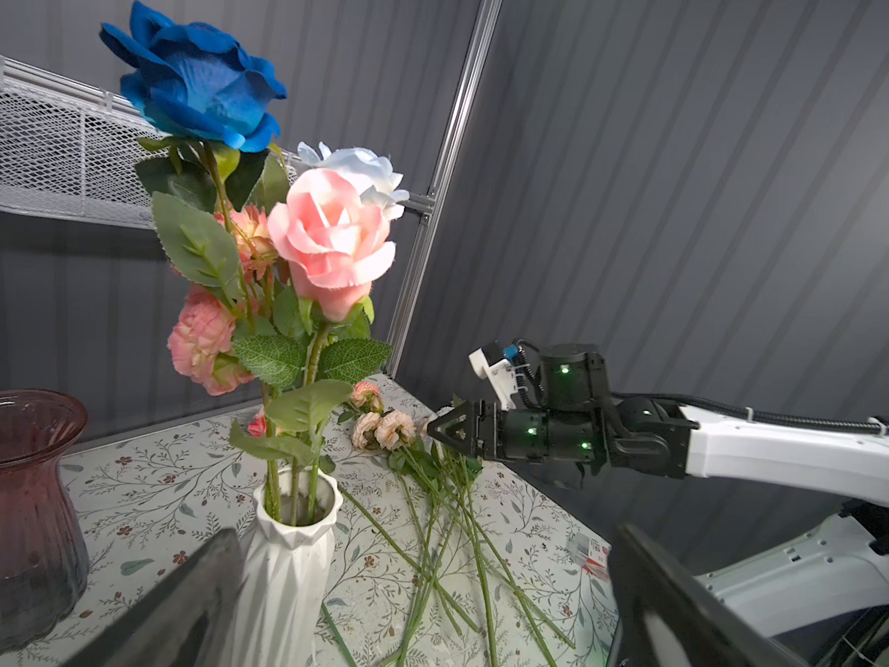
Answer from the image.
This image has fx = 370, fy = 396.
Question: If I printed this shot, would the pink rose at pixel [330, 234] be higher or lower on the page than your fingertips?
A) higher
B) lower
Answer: A)

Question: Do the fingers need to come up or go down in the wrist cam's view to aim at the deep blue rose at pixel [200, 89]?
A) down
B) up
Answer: B)

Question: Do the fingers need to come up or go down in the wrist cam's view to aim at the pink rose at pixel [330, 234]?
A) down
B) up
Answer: B)

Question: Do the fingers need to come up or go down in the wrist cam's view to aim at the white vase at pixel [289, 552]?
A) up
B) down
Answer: B)

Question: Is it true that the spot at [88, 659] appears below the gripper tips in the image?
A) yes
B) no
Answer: A)

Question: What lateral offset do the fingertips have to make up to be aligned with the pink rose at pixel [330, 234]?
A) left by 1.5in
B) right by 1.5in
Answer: A)

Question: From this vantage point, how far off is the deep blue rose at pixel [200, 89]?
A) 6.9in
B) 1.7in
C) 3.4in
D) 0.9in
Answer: A)

